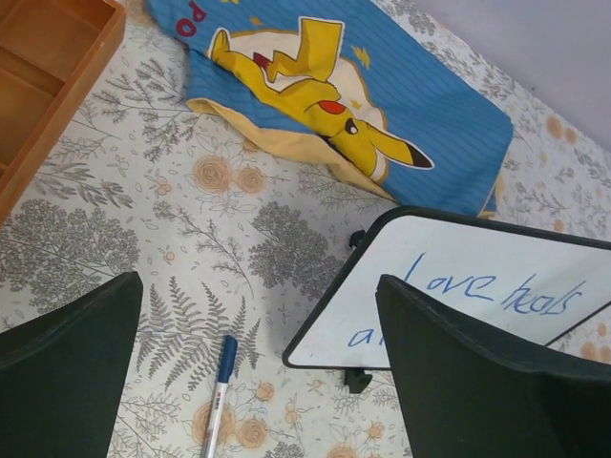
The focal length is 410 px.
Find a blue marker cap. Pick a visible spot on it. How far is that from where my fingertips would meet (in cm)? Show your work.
Where the fingertips would meet: pixel (261, 285), depth ≈ 14.9 cm
Blue marker cap: pixel (230, 343), depth ≈ 38.4 cm
Ahead = object depth - fingertip depth = 38.4 - 14.9 = 23.5 cm
Right of the fingertips ≈ -3.2 cm
Down from the fingertips ≈ 8.4 cm
Distance = √(ahead² + right² + down²) = √(23.5² + (-3.2)² + 8.4²) = 25.2 cm
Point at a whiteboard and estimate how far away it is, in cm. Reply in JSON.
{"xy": [531, 279], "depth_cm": 33.8}
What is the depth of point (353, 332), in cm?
36.0
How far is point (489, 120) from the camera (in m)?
0.533
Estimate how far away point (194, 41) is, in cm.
40.0
